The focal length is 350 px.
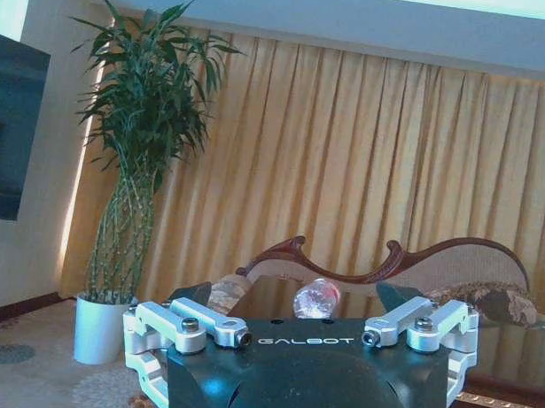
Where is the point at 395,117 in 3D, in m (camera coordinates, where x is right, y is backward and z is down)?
(0.926, -2.614, -0.653)

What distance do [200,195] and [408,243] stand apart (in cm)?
160.1

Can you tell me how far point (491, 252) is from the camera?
1.999 meters

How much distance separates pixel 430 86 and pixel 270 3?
1342 millimetres

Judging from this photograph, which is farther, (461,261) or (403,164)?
(403,164)

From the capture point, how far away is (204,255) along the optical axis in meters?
2.677

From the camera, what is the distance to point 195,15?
8.226 ft

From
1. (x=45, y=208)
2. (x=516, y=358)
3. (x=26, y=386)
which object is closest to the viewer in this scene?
(x=516, y=358)

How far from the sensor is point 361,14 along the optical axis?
208.6cm

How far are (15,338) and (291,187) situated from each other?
1989 millimetres

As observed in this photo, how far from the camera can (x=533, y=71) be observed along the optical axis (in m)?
2.438

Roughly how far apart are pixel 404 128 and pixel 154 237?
6.717ft

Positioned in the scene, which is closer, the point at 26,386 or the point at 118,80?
the point at 26,386

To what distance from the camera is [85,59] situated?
8.389 feet

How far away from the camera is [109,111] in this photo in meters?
2.060

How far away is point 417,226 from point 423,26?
1.342 m

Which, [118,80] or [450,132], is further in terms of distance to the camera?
[450,132]

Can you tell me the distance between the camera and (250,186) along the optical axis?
2676 millimetres

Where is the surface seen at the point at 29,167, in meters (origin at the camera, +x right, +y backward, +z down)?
(-1.566, -2.254, -0.234)

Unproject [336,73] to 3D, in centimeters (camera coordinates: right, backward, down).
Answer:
(49.0, -268.1, -100.1)

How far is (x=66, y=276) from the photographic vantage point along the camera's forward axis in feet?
8.954

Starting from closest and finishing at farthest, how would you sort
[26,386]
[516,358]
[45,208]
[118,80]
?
[516,358]
[26,386]
[118,80]
[45,208]

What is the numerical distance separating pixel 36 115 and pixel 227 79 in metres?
1.339
